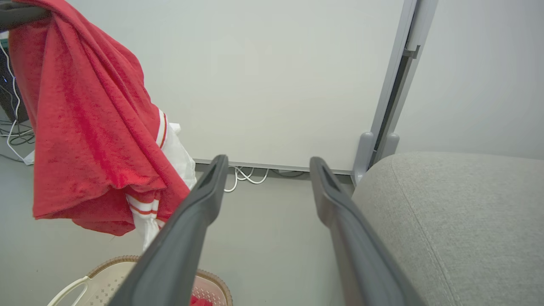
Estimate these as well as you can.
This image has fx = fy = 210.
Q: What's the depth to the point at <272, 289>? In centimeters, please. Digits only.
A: 49.6
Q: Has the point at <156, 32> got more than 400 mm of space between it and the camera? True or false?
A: true
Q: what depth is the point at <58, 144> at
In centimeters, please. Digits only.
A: 14.6
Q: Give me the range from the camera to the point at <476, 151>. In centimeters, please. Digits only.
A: 63.6
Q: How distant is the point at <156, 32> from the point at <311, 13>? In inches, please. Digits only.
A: 17.4
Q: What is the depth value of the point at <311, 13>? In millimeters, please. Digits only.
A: 514
